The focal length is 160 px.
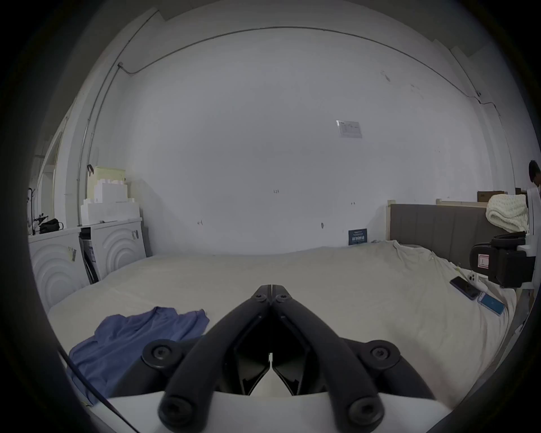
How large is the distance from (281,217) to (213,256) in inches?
23.37

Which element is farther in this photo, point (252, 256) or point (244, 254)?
point (244, 254)

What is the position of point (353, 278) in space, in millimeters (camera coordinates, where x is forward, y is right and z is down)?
(622, 368, 276)

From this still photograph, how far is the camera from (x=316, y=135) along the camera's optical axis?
1.137m

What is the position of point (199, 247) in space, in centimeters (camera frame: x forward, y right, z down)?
(125.3, -60.1, 25.9)

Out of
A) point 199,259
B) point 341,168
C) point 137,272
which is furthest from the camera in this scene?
point 341,168

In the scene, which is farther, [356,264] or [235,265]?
[235,265]

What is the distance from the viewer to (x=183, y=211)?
1241 mm

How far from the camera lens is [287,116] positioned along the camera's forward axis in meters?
1.133

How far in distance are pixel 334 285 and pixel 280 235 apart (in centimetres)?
66.0

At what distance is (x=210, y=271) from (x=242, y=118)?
1.173 meters

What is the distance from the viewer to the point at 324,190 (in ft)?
3.842

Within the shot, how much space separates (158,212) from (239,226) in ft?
2.697

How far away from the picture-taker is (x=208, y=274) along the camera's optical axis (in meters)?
0.787

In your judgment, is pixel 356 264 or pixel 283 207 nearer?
pixel 356 264

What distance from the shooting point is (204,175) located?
1.206 metres

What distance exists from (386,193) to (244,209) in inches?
47.48

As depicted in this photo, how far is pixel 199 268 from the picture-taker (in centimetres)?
86.9

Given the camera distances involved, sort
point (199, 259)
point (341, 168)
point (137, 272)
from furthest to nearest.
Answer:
point (341, 168), point (199, 259), point (137, 272)

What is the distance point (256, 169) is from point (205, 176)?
422mm

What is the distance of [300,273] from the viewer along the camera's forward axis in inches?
29.97

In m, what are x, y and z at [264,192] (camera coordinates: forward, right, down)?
(1.194, -0.052, -0.184)

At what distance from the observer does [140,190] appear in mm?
1253
